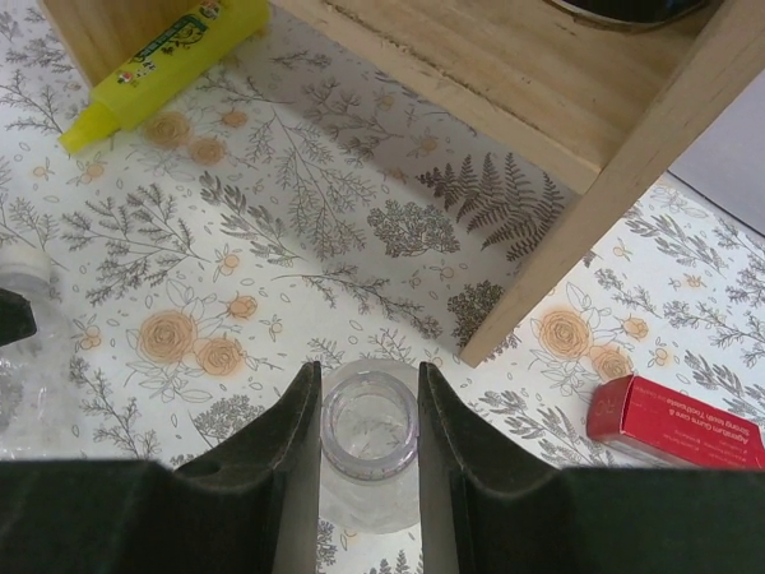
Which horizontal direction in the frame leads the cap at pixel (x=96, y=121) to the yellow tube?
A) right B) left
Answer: A
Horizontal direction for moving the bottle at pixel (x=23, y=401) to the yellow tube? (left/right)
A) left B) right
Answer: B
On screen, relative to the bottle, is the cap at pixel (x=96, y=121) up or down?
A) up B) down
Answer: A
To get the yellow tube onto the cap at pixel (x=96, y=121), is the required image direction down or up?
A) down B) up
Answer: A
